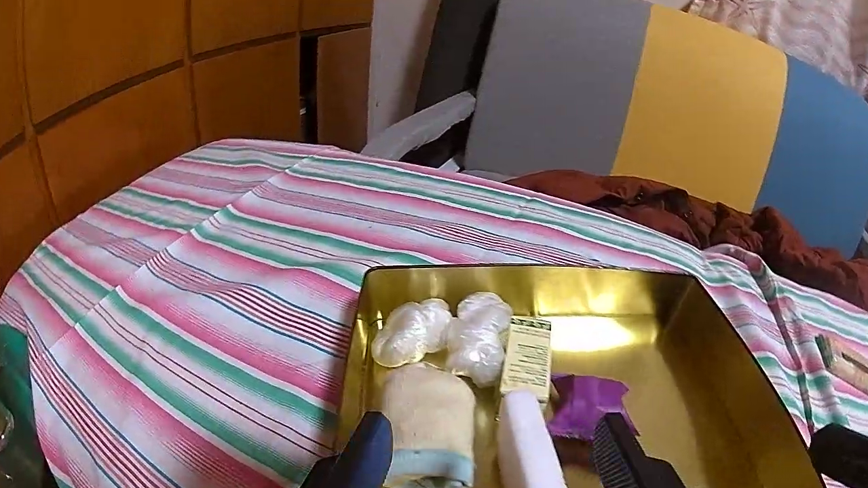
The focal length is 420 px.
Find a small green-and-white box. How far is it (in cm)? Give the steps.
Position in the image: (527, 363)
Edges: (504, 357), (551, 363)
Size in pixels = sqrt((551 - 504)^2 + (363 - 357)^2) = 47 px
Actual size: about 3.1 cm
Distance from the camera = focal length * actual size / size in pixels = 420 * 3.1 / 47 = 27.7 cm
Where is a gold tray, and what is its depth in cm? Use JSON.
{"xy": [726, 349], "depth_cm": 29.0}
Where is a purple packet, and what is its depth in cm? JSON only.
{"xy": [583, 404], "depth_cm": 24.9}
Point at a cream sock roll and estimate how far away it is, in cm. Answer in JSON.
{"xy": [427, 431], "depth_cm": 20.8}
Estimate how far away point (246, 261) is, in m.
0.363
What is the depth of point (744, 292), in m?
0.421
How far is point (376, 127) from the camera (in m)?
1.435
